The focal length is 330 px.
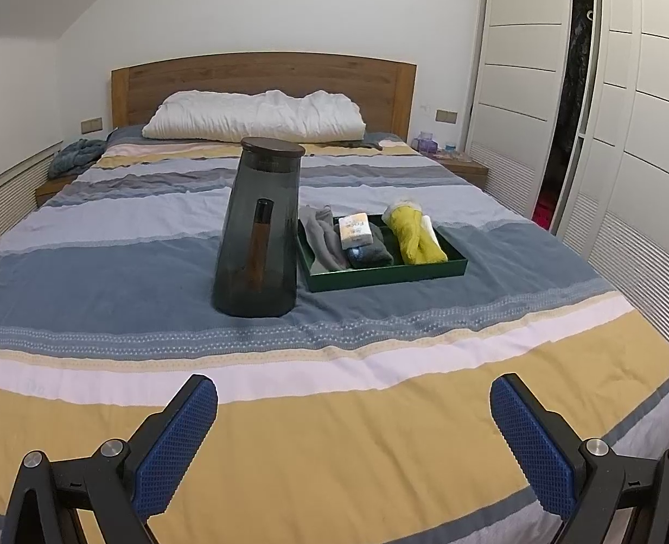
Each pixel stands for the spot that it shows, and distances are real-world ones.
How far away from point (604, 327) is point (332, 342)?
0.543m

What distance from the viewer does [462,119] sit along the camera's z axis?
2.014 meters

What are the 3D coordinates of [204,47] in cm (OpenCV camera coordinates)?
(-75.6, -127.2, 149.7)

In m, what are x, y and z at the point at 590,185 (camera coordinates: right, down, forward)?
(1.256, -0.440, 1.273)

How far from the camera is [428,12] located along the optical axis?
1571 millimetres

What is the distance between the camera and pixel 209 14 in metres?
1.384

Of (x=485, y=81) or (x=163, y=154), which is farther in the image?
(x=485, y=81)

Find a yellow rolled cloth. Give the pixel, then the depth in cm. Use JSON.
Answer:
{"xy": [414, 234], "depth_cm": 65.5}

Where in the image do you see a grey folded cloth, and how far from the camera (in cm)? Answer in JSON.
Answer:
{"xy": [324, 238], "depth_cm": 63.6}

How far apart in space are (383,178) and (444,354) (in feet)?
2.649

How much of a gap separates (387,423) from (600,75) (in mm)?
1849

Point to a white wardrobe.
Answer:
(647, 127)

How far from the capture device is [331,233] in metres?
0.637

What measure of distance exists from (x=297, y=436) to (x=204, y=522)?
0.446 feet

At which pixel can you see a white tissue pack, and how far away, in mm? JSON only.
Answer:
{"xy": [355, 230], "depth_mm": 612}

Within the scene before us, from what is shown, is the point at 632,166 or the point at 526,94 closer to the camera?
the point at 632,166

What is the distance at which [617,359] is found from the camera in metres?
0.428

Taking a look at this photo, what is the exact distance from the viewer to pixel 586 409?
0.345 metres

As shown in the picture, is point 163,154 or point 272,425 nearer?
point 272,425

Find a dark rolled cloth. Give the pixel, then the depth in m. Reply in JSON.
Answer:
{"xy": [376, 253], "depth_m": 0.602}

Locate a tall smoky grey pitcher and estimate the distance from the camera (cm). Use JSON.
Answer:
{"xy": [259, 235], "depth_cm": 47.3}

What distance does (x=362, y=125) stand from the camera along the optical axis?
59.81 inches

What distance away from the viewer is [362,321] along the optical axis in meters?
0.481
